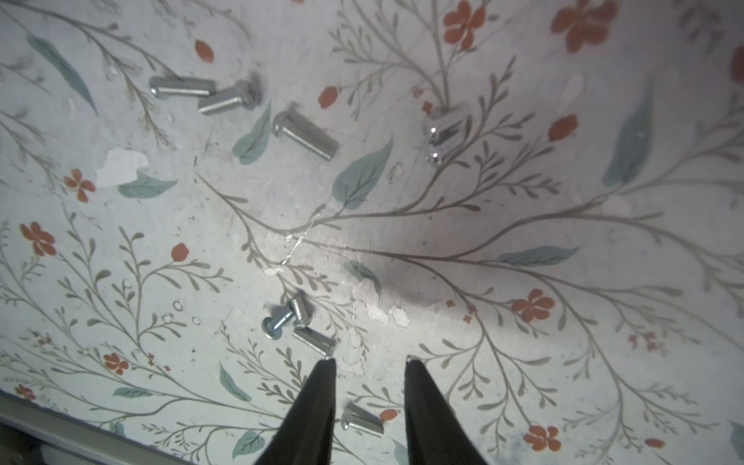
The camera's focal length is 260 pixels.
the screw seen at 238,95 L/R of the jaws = Left
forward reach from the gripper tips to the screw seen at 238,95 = 0.046 meters
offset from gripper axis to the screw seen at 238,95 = 0.050 meters to the left, 0.085 meters up
